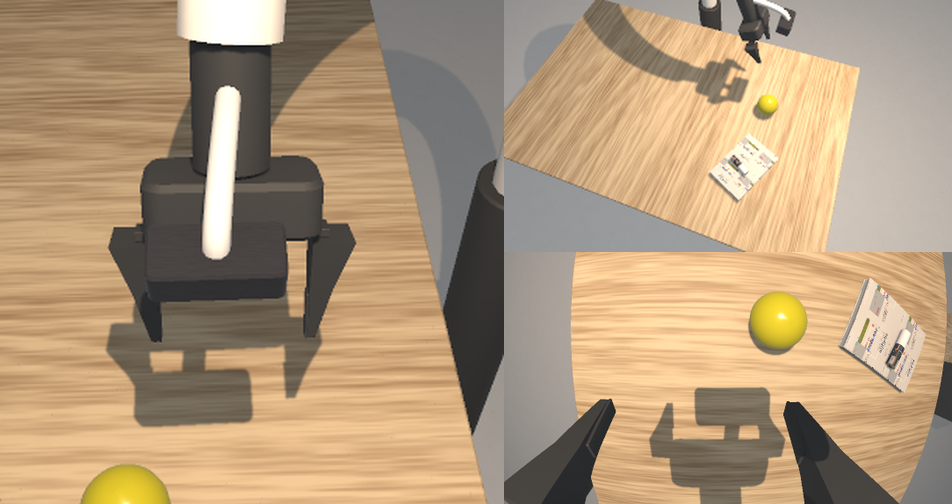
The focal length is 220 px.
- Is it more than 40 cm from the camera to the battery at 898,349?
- no
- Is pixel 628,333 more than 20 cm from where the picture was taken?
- yes
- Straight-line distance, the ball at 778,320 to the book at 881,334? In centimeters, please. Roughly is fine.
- Approximately 20 cm.
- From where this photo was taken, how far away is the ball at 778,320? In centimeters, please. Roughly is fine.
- I'd say 21 cm.
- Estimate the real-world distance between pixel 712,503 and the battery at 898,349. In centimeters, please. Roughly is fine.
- Just about 39 cm.
